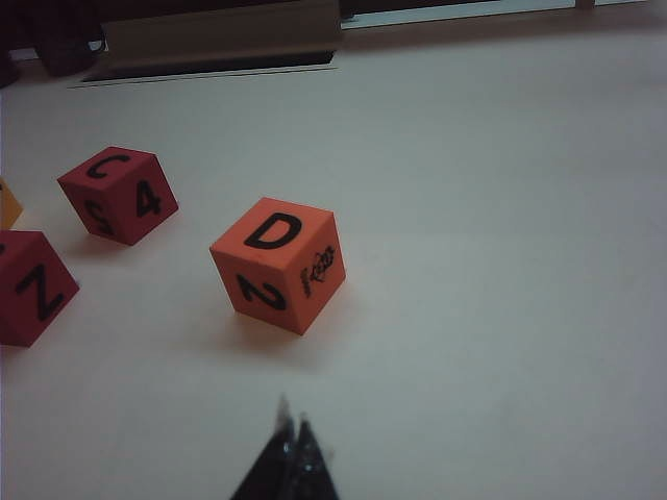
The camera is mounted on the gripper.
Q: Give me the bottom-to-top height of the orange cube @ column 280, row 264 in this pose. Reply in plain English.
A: It's 5.1 cm tall.
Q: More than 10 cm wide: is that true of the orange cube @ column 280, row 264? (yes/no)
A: No.
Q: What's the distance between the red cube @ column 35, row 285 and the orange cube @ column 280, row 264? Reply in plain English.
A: Estimated: 16.5 cm.
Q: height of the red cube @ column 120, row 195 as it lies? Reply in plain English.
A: I'd say 5.1 cm.
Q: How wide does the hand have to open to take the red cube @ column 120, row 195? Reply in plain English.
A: About 7.1 cm.
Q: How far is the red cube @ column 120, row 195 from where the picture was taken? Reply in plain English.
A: It's 33.7 cm away.
